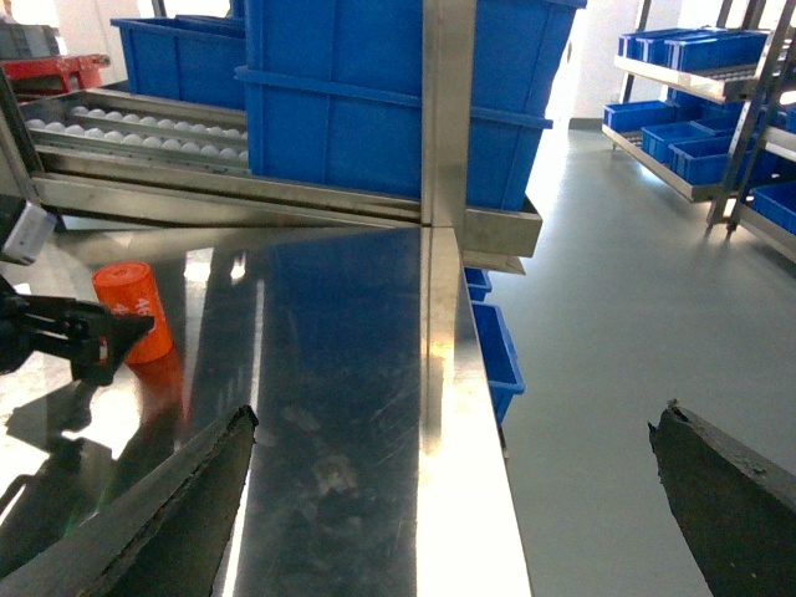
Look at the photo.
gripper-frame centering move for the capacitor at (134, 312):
24.7 centimetres to the left, 14.7 centimetres down
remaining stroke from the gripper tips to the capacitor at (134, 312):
29.2 centimetres
